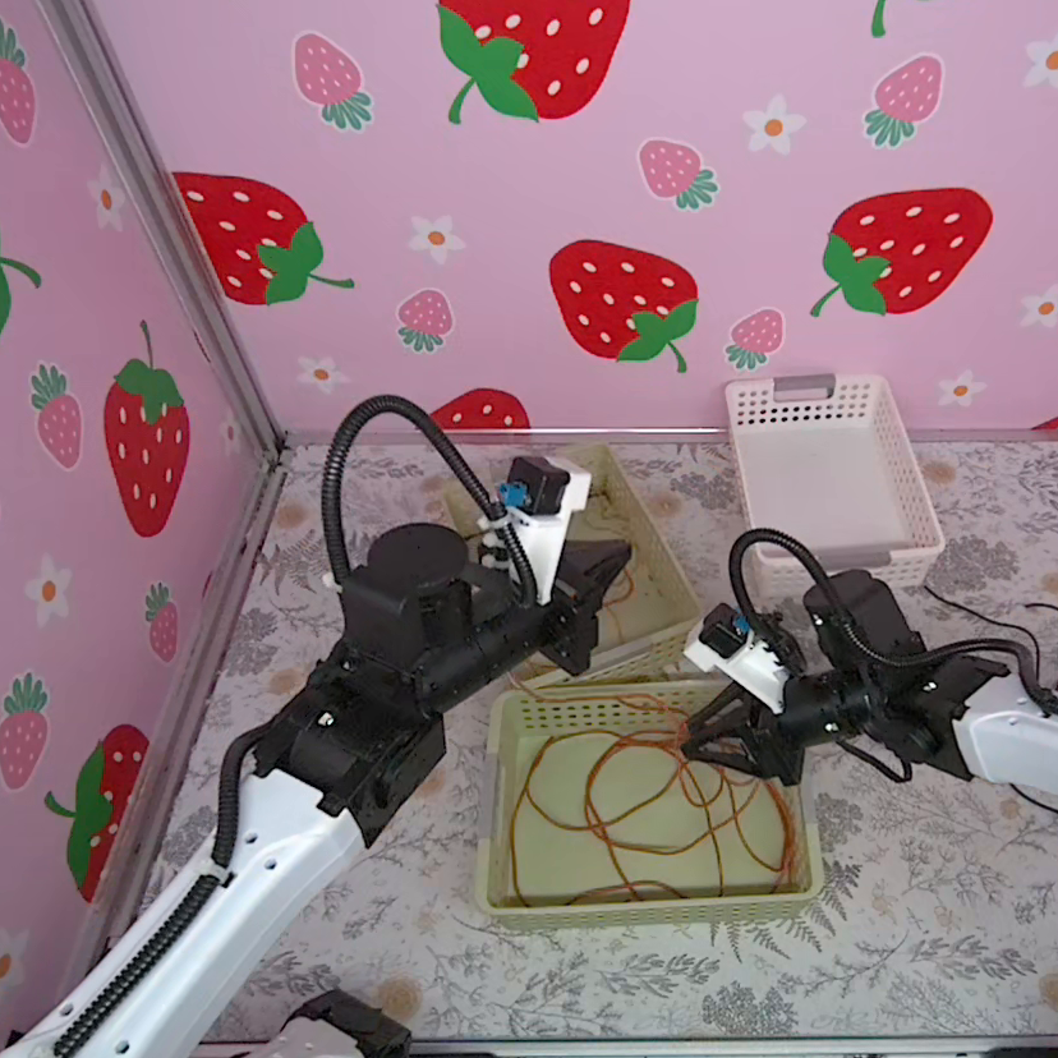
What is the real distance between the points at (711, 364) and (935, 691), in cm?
63.3
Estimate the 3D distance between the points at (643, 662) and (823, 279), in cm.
49.3
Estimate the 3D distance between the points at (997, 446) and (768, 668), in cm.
63.1
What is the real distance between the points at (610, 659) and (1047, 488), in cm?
62.1
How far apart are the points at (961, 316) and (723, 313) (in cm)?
28.9
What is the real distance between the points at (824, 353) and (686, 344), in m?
0.17
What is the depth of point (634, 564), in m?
1.09
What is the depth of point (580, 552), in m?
0.66
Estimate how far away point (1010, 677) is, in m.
0.64
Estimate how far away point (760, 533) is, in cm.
66.2
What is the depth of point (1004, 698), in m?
0.62
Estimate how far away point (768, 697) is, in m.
0.75
